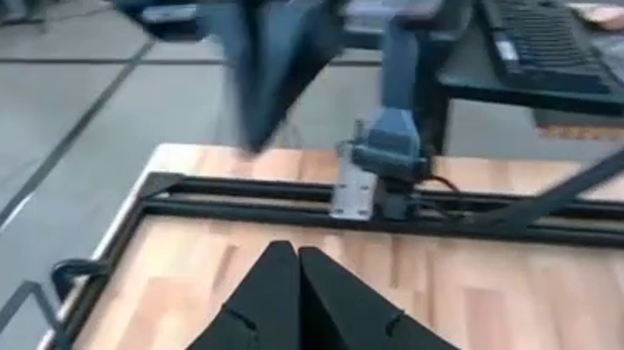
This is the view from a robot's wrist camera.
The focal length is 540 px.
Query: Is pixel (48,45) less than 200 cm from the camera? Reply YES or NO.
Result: NO.
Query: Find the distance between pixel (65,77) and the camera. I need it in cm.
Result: About 311.1 cm from the camera.
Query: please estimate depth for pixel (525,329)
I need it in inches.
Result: About 24.4 in from the camera.
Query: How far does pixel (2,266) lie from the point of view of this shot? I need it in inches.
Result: I'd say 74.7 in.
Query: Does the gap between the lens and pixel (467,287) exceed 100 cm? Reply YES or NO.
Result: NO.
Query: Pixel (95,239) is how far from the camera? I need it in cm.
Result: Around 199.6 cm.
